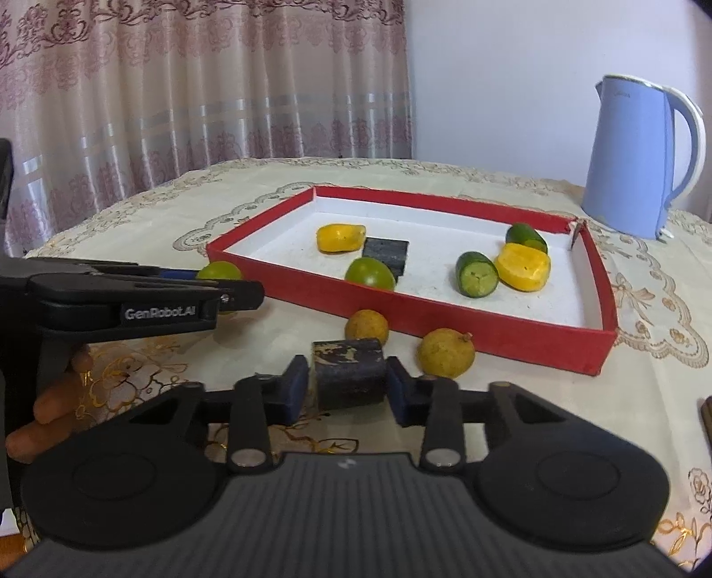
Locate any tray wall with one point.
=> (489, 320)
How far away does the spot at pixel (580, 105) sit from the point where this was shot?
=> 79.4 centimeters
